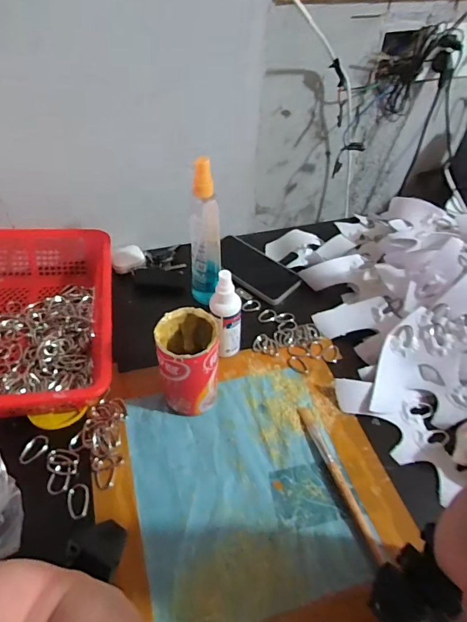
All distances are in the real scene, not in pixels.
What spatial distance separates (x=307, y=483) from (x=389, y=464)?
96mm

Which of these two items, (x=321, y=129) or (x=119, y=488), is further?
(x=321, y=129)

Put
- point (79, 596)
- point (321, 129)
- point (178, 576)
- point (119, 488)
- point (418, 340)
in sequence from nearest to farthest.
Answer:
point (79, 596) < point (178, 576) < point (119, 488) < point (418, 340) < point (321, 129)

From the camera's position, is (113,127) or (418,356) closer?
(418,356)

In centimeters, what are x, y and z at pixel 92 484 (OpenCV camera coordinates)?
(-14.6, 18.0, 41.3)

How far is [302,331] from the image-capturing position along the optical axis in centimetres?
55.1

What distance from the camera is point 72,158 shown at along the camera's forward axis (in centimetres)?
54.1

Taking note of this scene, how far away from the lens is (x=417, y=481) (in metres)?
0.434

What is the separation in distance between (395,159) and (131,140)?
22.33 inches

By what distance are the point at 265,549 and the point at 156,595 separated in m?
0.104

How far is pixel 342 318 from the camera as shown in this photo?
56.1 centimetres

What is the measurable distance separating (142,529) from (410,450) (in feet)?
0.984

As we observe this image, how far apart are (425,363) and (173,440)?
31.8cm

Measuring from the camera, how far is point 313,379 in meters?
0.510

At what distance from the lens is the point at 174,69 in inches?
20.60

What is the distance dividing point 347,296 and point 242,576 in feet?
1.275

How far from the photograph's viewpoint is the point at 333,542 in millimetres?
385

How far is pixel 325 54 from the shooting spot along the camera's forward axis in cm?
60.6

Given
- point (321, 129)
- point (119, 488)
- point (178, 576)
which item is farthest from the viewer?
point (321, 129)

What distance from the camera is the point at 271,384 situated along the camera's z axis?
50.1 cm

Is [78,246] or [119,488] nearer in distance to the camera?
[119,488]

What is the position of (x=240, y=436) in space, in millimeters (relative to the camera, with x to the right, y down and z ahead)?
(8, 142, 454)

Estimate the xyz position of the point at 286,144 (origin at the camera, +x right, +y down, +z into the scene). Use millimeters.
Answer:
(97, -306, 729)
